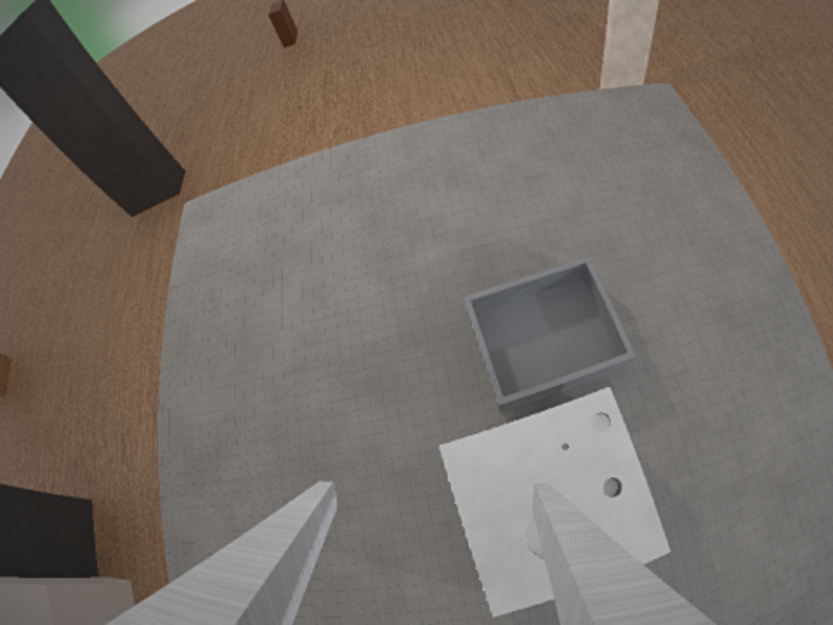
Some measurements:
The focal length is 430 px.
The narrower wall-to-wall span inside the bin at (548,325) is 0.101 m.
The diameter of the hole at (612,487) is 0.016 m.
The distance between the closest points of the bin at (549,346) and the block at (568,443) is 0.024 m.
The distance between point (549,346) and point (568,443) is 0.127 m.
